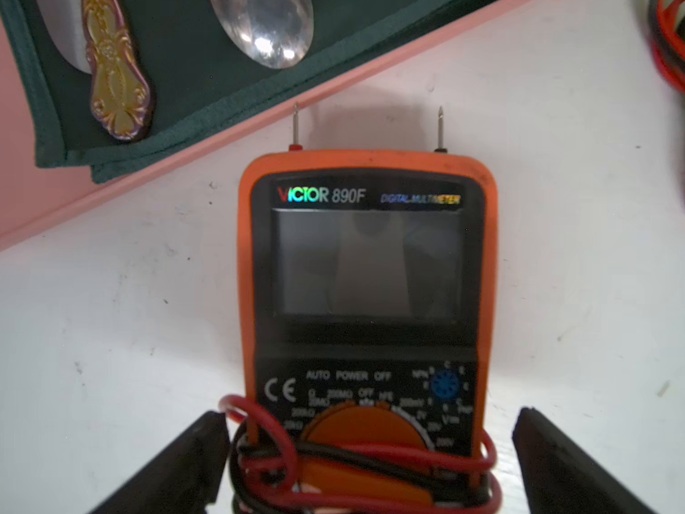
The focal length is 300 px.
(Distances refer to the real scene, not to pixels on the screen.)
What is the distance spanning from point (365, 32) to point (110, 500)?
15.8 centimetres

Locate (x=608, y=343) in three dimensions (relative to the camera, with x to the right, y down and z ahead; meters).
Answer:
(0.119, 0.036, 0.125)

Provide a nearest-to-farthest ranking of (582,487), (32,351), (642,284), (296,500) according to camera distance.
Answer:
(582,487), (296,500), (642,284), (32,351)

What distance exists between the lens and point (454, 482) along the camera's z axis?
0.09 metres

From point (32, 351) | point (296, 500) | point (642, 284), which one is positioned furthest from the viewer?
point (32, 351)

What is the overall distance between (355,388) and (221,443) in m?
0.04

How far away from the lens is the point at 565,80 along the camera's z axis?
123 mm

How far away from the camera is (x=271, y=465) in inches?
3.41

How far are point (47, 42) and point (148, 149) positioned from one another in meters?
0.06

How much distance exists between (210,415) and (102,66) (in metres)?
0.14

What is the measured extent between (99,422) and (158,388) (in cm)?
3.1

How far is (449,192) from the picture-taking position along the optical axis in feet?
0.27

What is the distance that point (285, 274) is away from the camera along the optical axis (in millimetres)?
90

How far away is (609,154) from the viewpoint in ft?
0.40

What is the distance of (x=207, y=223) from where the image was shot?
14.3cm

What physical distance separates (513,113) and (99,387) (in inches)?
8.60

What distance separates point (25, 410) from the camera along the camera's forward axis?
0.15 meters

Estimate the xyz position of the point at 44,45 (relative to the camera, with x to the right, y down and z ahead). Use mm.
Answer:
(-125, -84, 140)

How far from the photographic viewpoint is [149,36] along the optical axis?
0.14 m

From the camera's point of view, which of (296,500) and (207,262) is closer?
(296,500)

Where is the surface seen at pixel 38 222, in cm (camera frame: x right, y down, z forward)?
(-13.3, -1.5, 14.7)

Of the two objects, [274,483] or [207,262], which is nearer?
[274,483]

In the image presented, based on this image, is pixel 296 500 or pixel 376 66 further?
pixel 376 66
